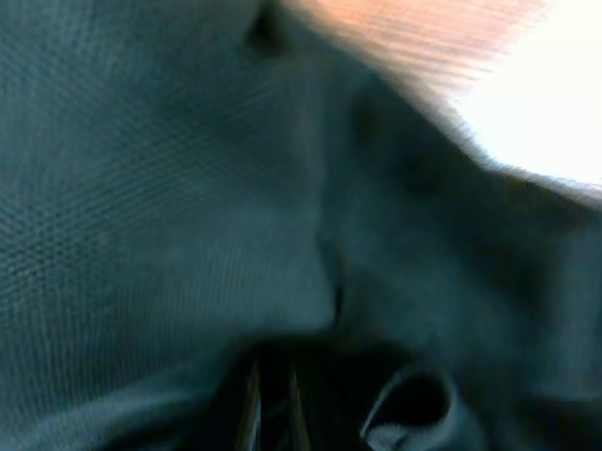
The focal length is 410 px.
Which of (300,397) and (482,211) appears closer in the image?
(300,397)

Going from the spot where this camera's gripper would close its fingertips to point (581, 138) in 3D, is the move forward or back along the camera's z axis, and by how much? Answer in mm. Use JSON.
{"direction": "forward", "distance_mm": 26}

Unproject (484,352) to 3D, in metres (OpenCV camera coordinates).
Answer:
(0.063, 0.044, 0.143)

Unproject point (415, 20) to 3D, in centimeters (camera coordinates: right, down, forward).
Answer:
(2.8, -4.9, 9.9)

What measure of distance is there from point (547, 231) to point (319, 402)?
100 millimetres

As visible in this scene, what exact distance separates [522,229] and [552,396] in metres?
0.069

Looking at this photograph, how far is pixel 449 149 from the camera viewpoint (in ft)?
0.372

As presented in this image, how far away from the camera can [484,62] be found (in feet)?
0.350

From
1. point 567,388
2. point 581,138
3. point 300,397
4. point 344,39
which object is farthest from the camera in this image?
point 567,388

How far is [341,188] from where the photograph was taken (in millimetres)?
109

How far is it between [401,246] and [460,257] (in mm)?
22

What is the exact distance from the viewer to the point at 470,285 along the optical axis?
135mm

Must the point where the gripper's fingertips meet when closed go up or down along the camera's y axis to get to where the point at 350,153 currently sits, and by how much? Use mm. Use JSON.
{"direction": "up", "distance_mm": 53}

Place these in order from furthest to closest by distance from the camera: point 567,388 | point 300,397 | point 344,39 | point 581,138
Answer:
1. point 567,388
2. point 581,138
3. point 344,39
4. point 300,397

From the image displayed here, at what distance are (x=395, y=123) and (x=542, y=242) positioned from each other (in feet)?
0.210

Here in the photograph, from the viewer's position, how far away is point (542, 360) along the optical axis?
0.147 metres

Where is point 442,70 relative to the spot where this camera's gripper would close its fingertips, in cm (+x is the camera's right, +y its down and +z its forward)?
(4.2, -7.3, 1.0)

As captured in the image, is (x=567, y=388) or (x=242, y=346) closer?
(x=242, y=346)

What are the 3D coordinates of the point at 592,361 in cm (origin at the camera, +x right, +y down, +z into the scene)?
(10.5, 4.9, 15.1)

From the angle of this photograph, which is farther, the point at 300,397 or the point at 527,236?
the point at 527,236

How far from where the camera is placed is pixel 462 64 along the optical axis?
4.16 inches

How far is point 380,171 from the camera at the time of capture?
4.43 inches

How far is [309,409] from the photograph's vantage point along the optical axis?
0.066m

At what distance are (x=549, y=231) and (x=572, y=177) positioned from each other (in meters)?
0.017

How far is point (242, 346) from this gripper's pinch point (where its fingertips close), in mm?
13

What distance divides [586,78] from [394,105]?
0.181ft

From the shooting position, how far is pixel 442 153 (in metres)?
0.113
